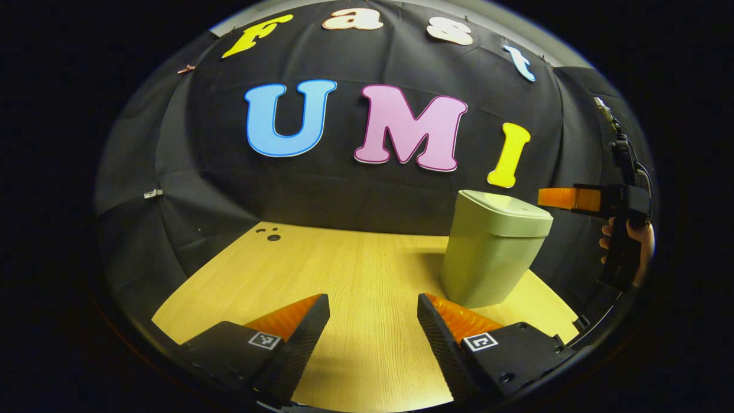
> Estimate the camera's range to the point at <387, 136>. Measure in millimeters. Answer in JSON.
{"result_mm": 571}
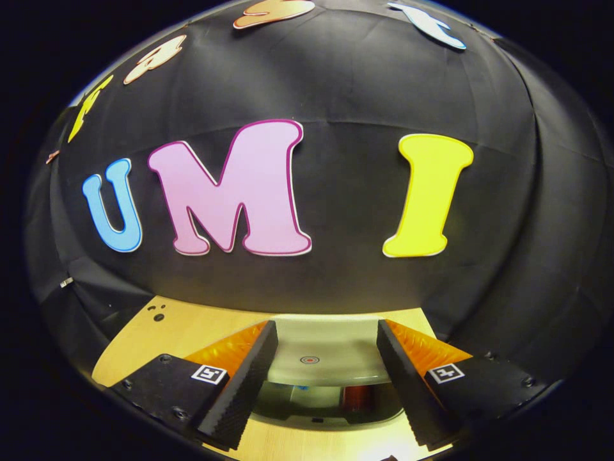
> Estimate the camera's range to the point at <249, 260>. Measure in millimeters. Answer in JSON.
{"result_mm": 478}
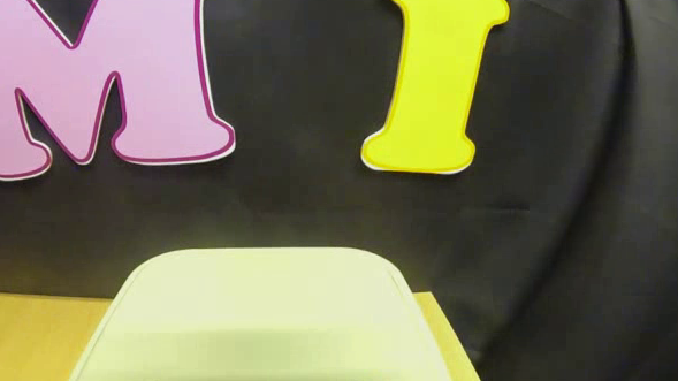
> Estimate the camera's range to the point at <545, 173>. Measure in millimeters. Answer in JSON.
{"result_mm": 537}
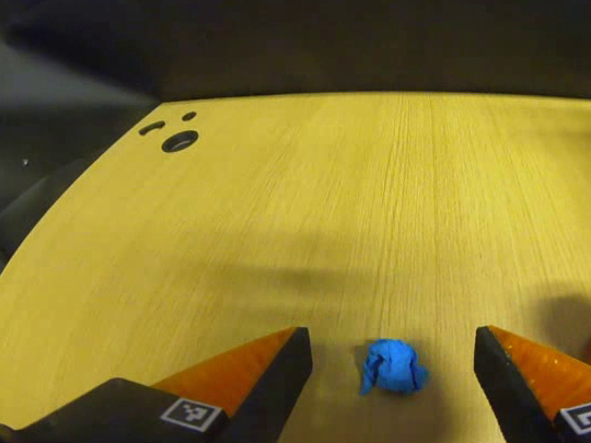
> Estimate the camera's range to the point at <319, 321>. Measure in millimeters. Answer in JSON.
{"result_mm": 230}
